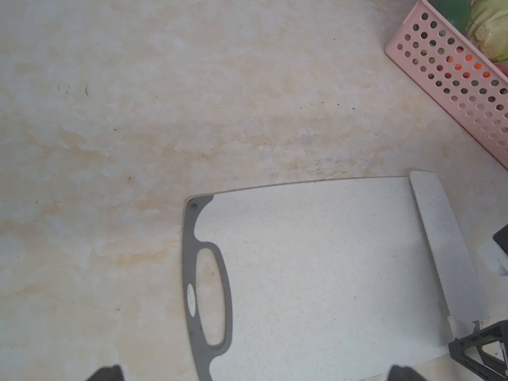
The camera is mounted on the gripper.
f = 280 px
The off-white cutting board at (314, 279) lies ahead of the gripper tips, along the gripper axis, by 176 mm.
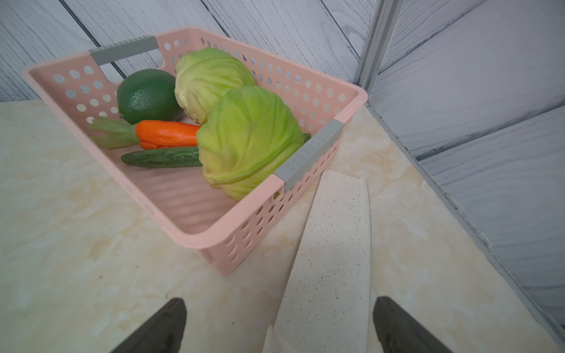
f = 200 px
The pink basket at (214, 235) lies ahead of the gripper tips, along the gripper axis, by 13 mm.
